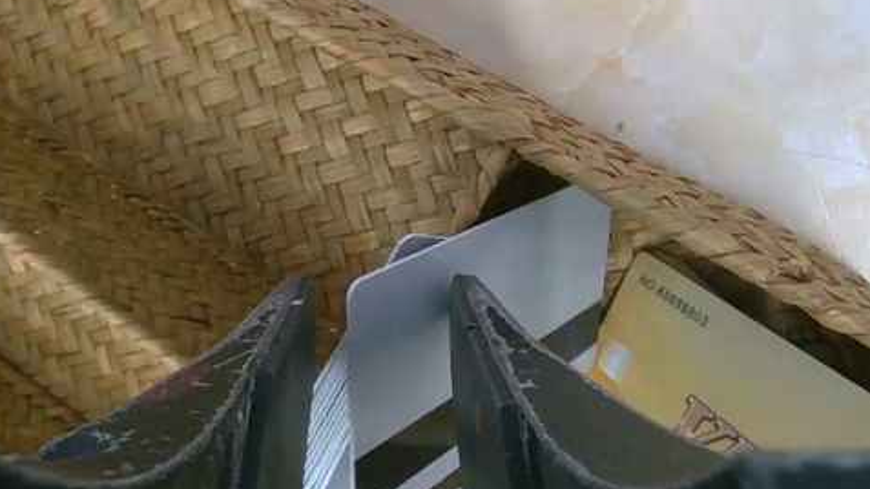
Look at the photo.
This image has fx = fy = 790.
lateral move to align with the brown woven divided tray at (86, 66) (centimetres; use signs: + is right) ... -9.7
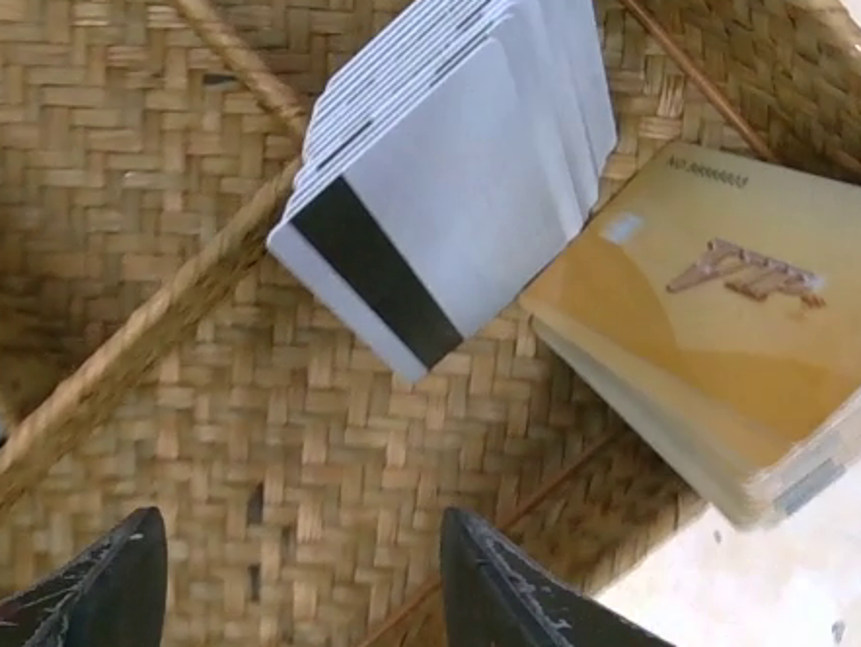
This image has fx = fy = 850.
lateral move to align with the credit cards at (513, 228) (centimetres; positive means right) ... +4.6
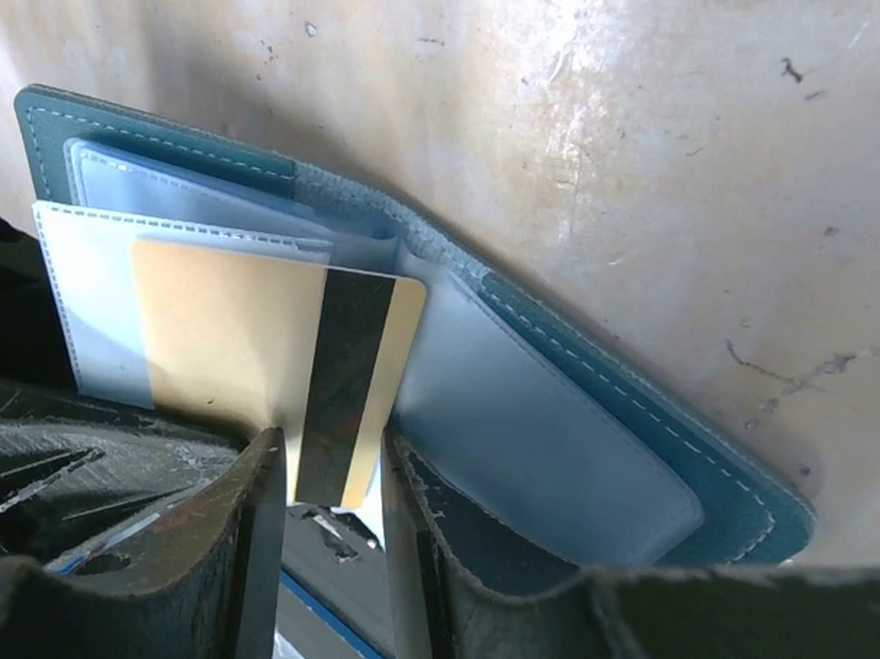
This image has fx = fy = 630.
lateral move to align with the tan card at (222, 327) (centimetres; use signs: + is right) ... -2.3
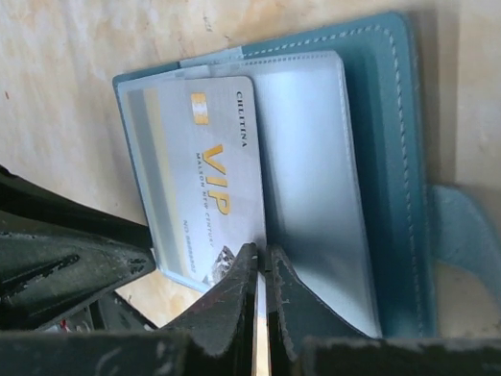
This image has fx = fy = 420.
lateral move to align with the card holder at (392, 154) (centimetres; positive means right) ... +3.4
